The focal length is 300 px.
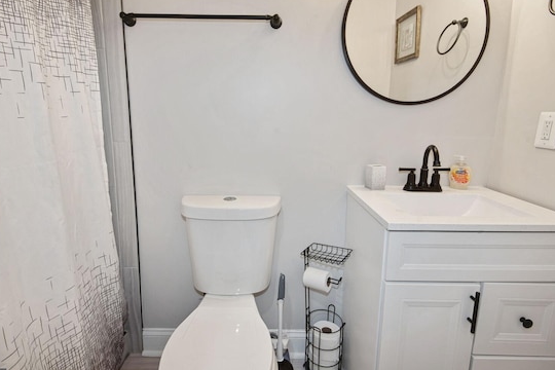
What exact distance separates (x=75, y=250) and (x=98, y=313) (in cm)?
32

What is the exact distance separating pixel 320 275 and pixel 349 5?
1.11 meters

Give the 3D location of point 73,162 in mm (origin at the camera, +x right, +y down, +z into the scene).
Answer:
(-700, -77, 990)

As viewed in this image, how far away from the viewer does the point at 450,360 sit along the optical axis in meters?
1.00

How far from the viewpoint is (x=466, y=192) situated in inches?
51.1

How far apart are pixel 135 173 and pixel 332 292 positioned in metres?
1.08

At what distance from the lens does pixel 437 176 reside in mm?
1290

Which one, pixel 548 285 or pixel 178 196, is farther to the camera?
pixel 178 196

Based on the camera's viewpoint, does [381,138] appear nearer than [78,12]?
No

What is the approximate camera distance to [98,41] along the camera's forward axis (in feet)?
3.93

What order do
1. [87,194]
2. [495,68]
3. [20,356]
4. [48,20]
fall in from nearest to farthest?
[20,356], [48,20], [87,194], [495,68]

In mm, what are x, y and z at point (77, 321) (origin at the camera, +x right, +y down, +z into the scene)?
(-655, 444, 968)

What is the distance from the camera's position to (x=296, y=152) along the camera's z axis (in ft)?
4.40

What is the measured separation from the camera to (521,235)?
91 cm

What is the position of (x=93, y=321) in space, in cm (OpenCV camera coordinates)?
(-69, 51, 111)

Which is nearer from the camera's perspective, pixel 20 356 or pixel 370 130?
pixel 20 356

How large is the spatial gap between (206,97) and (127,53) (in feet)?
1.23

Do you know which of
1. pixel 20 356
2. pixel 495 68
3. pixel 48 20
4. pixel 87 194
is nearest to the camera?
pixel 20 356

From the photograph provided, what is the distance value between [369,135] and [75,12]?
123 centimetres

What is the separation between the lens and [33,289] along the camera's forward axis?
813 millimetres

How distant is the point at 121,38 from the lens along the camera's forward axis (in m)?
1.21

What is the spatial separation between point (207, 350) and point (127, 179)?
805 mm

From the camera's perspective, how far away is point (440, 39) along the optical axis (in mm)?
1253
